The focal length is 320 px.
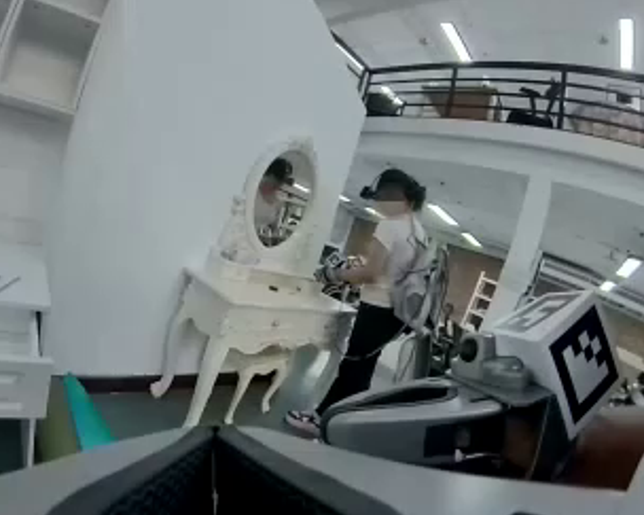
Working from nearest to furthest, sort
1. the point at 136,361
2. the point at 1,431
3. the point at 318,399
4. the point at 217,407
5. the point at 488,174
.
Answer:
the point at 1,431 < the point at 136,361 < the point at 217,407 < the point at 318,399 < the point at 488,174

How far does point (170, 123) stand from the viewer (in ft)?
4.054

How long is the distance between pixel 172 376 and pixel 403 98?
15.397 ft

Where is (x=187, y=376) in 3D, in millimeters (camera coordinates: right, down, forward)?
(-751, 705, 1680)

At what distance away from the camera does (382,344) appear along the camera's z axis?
5.725 ft

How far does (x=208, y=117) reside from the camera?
1370 mm

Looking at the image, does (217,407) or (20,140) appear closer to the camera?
(20,140)

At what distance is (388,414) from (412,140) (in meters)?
4.437

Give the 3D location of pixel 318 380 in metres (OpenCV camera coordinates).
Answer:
(0.006, 0.779, 2.011)

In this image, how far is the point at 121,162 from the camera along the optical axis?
1113 mm

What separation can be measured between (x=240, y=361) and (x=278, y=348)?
0.247 metres

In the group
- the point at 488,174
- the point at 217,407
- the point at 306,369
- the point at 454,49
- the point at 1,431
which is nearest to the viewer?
the point at 1,431

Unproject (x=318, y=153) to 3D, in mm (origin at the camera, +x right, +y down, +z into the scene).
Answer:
(-1, -643, 1998)

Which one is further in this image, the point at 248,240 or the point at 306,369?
the point at 306,369

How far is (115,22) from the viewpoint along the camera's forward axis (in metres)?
0.919

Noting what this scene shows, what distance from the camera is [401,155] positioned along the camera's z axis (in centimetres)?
424.7

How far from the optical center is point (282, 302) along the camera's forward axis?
1531mm

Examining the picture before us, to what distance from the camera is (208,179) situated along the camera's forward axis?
57.66 inches

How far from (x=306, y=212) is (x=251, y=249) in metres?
0.507

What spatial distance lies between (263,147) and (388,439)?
66.00 inches

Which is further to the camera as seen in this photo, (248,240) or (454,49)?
(454,49)

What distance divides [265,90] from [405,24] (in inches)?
164.94

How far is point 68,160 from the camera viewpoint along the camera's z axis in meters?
0.788
